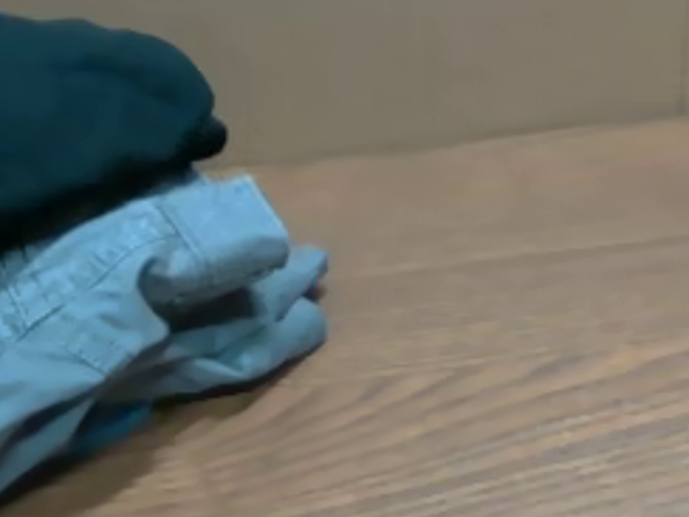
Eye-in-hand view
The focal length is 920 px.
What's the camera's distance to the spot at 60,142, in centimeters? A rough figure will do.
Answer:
36 cm
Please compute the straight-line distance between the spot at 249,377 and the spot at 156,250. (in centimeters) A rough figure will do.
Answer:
7 cm
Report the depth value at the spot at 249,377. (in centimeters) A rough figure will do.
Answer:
39 cm
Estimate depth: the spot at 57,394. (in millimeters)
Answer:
327 mm
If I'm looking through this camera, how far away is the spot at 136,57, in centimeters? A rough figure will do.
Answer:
42 cm
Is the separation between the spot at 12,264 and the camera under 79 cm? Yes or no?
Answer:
yes
